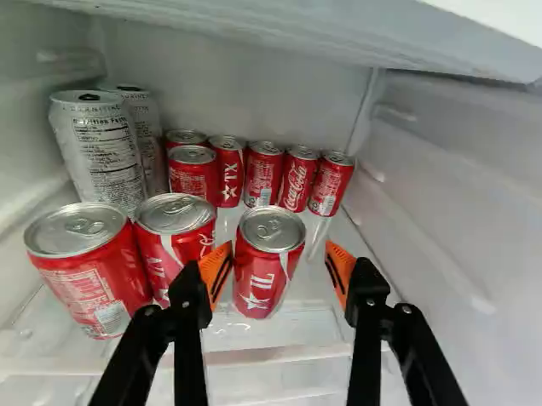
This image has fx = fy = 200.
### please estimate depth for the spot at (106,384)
3.2 in

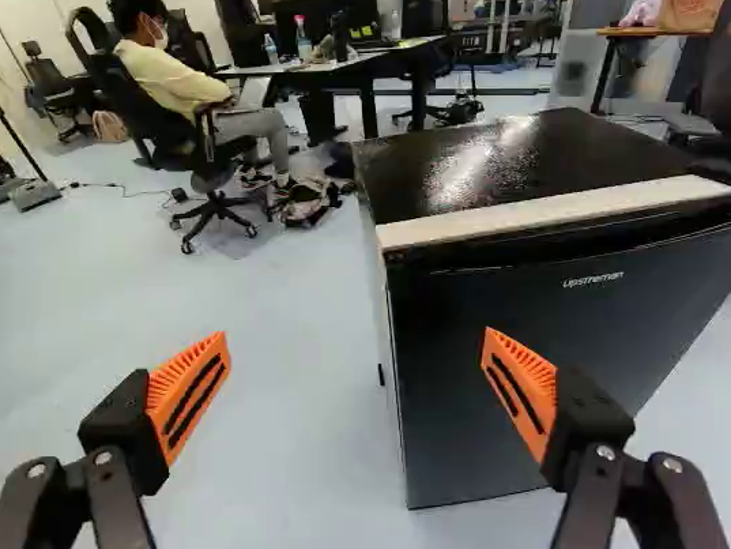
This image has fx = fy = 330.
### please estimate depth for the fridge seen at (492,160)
20.1 in

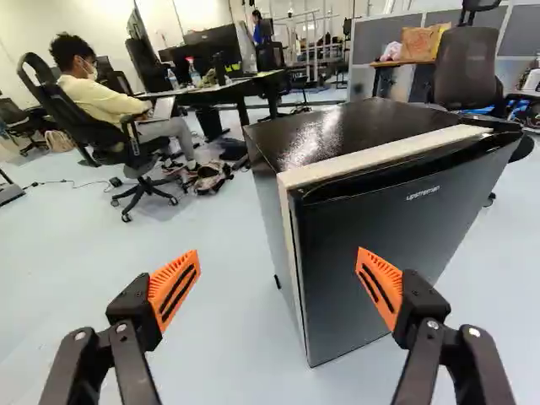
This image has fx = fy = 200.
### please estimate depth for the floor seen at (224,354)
32.8 in

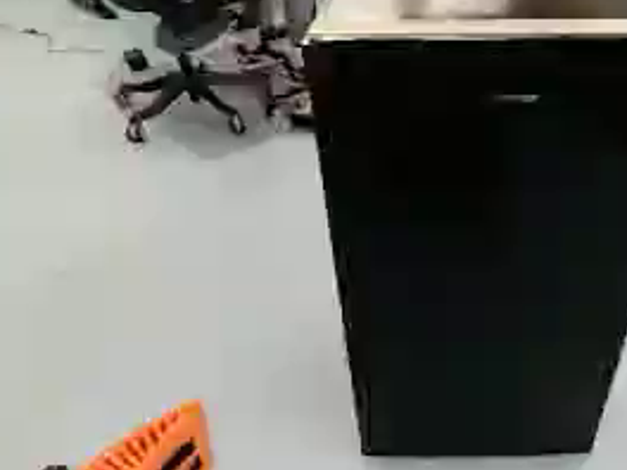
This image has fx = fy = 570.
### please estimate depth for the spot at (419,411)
39.7 in

